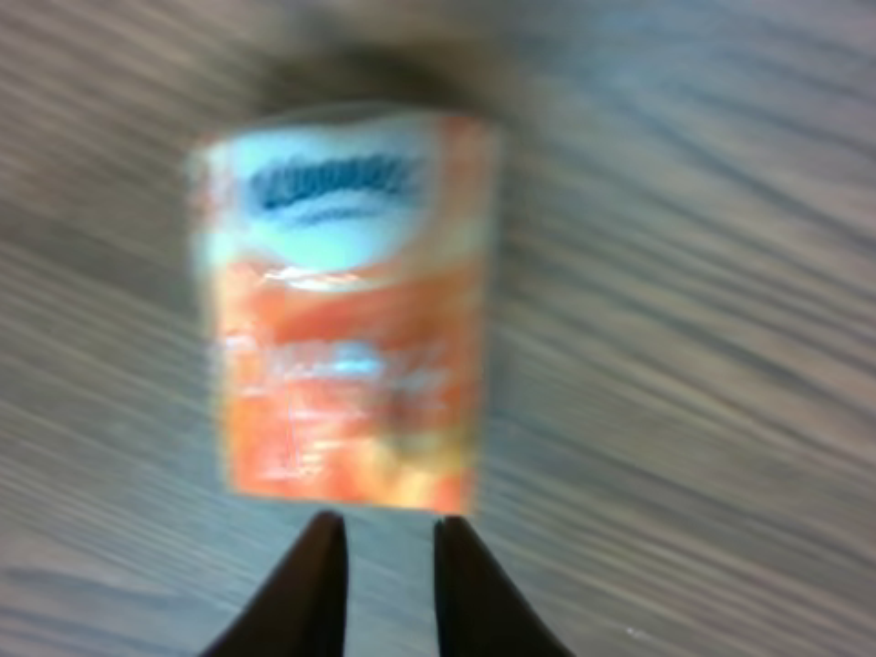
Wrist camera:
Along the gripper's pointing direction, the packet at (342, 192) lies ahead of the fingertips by 1.4 cm.
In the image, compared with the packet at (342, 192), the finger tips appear lower.
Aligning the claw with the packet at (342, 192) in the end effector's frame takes 0.8 cm left and 5.3 cm up.
